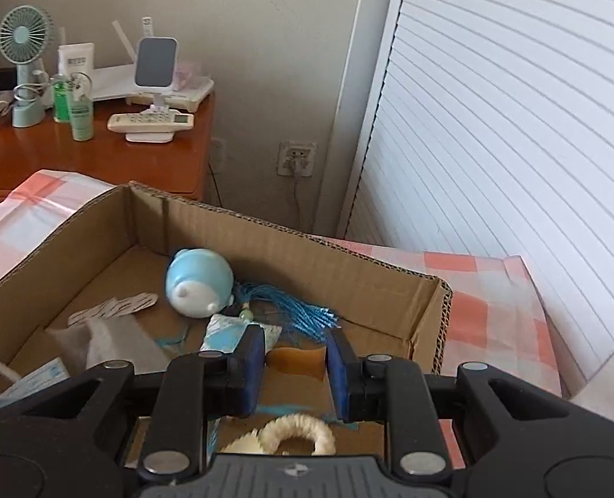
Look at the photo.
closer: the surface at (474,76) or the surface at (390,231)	the surface at (474,76)
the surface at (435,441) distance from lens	7 cm
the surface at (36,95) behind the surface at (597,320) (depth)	31 cm
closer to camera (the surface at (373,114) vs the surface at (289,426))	the surface at (289,426)
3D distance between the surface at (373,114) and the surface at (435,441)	88 cm
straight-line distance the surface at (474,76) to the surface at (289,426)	49 cm
